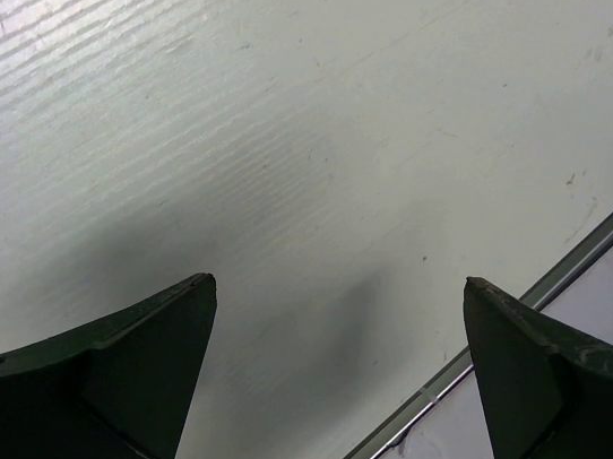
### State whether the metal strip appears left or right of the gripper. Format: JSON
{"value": "right"}

